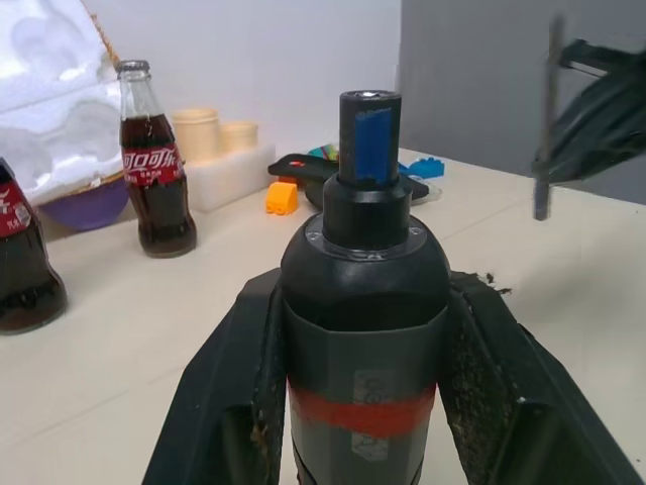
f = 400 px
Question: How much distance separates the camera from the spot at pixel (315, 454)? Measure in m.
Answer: 0.087 m

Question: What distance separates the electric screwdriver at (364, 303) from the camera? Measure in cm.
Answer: 6.9 cm

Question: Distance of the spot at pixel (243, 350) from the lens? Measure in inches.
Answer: 2.6 in

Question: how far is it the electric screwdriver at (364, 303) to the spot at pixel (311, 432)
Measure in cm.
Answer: 3.6 cm

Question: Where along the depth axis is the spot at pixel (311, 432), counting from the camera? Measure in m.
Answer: 0.085 m

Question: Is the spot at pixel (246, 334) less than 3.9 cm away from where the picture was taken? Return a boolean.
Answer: False

